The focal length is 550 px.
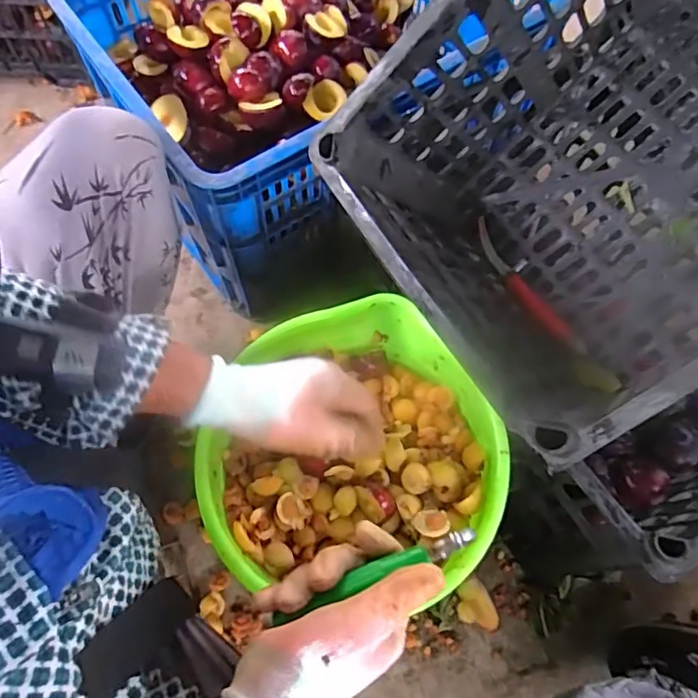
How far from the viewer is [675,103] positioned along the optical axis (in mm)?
555

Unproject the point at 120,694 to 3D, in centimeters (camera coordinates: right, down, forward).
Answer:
(-13.0, 19.7, 31.1)

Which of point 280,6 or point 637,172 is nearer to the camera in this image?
point 637,172

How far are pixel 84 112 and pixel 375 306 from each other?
31.5cm

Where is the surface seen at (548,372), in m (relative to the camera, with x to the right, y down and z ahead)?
(0.187, 0.022, 0.511)

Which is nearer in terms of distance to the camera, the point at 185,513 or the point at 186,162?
the point at 186,162

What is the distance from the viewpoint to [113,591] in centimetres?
34.2

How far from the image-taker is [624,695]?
52.1 centimetres

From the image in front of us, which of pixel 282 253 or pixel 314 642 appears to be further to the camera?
pixel 282 253

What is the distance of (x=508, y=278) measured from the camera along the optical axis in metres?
0.645

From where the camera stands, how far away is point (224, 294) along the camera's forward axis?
32.19 inches

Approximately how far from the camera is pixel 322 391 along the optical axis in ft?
1.300

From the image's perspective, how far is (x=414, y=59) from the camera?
1.456 ft

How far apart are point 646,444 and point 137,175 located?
0.572m

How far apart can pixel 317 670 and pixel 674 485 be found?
1.493 feet

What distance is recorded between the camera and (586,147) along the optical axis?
23.76 inches

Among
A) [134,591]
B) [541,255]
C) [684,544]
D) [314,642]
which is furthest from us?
[541,255]

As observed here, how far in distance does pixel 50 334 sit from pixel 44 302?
0.142 feet

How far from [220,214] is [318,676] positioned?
1.423 feet

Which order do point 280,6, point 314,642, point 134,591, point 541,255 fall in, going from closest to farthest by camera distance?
point 314,642
point 134,591
point 541,255
point 280,6

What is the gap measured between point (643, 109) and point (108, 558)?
0.641 meters

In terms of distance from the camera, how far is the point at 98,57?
1.873 ft

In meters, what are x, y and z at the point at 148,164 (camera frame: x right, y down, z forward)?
(-0.181, -0.166, 0.490)
